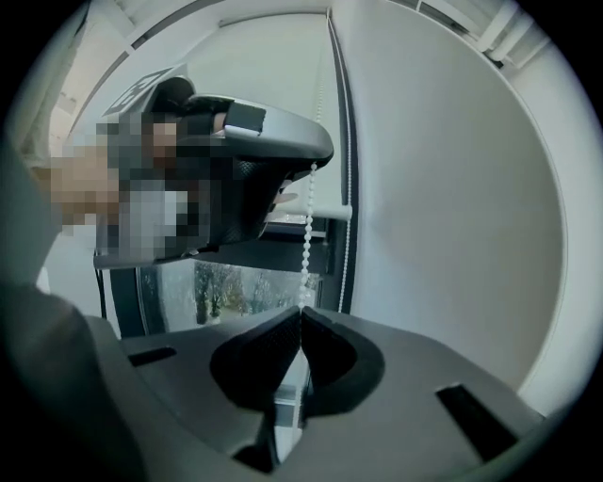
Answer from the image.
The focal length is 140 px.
How far does pixel (226,186) sit from pixel (299,342) in mm? 125 mm.
Of the two, pixel (356,161) and pixel (199,162), which is closest to the camera? Pixel (199,162).
Checking: how far is pixel (276,222) from my camera right now in mm? 281 mm.
Does pixel (299,342) lie farther from the camera than pixel (233,331)? Return a boolean. True
Assess if pixel (226,186) is at a larger distance from the camera than pixel (252,321). Return a boolean. True
Pixel (233,331) and pixel (276,222): distance in mm? 244 mm.
